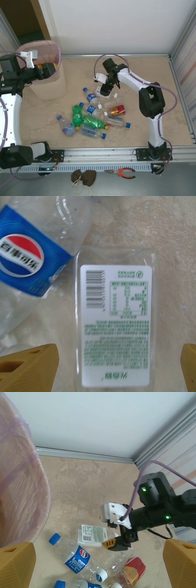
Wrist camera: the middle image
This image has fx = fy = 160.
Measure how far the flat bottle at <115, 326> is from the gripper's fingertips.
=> approximately 0.028 m
